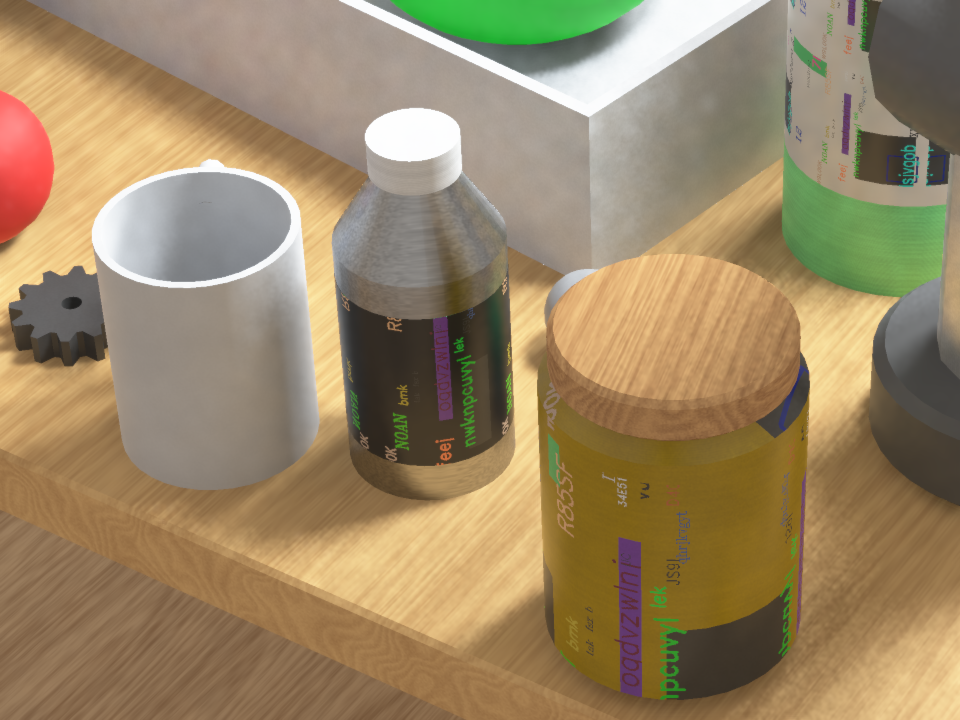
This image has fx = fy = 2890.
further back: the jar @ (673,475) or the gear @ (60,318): The gear
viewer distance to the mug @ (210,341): 93.5 cm
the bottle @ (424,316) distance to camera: 91.8 cm
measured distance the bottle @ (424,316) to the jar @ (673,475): 12.8 cm
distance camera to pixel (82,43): 120.4 cm
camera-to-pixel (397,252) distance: 91.0 cm
